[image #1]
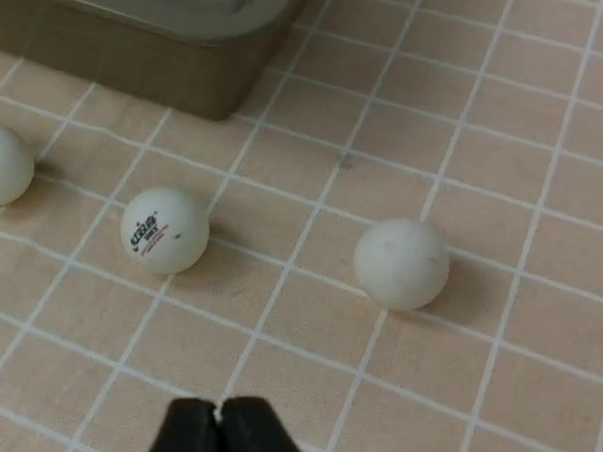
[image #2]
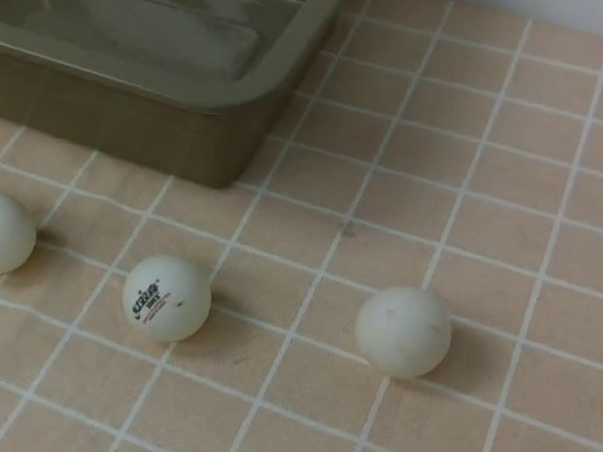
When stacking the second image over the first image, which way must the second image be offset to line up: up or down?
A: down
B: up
B: up
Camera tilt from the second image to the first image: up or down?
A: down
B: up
A: down
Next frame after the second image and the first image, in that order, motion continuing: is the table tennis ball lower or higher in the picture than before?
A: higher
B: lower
A: higher
